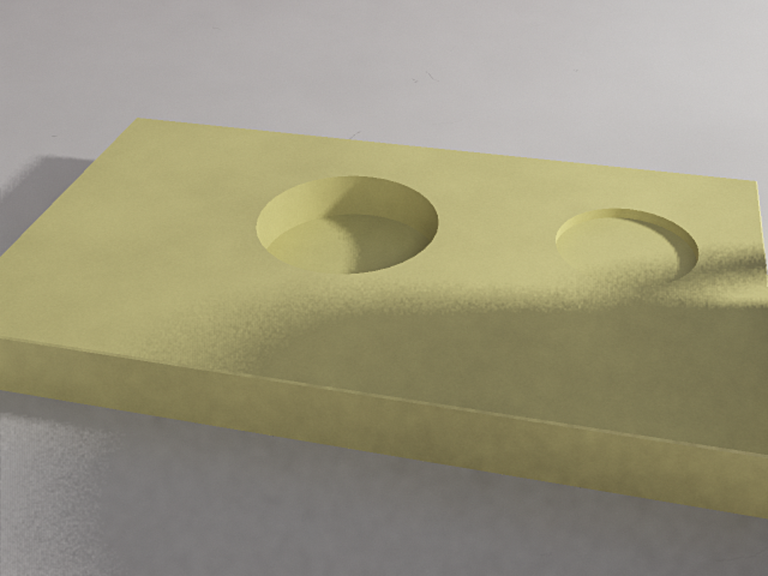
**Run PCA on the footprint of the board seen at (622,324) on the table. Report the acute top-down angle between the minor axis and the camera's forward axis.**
About 14 degrees.

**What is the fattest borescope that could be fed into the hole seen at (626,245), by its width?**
About 4 centimetres.

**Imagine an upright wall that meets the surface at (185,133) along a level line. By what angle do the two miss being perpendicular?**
About 0 degrees.

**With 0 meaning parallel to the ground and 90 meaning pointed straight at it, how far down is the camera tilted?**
About 36 degrees.

